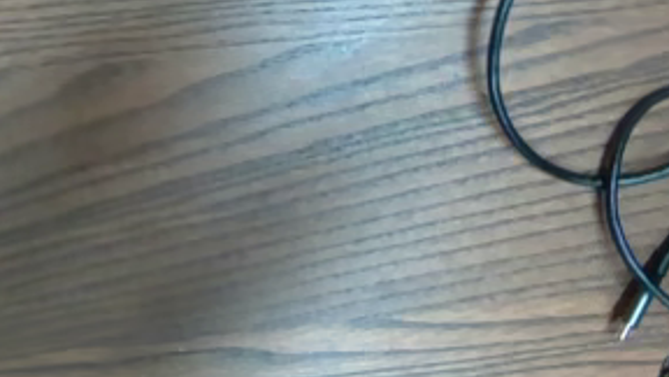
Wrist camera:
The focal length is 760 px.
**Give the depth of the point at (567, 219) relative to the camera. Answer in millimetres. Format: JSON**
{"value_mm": 336}

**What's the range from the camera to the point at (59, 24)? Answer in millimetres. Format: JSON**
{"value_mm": 296}

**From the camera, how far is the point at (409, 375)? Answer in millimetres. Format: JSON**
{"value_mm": 339}

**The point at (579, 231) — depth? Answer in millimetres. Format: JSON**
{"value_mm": 338}

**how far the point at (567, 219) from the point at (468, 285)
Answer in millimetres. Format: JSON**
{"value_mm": 52}

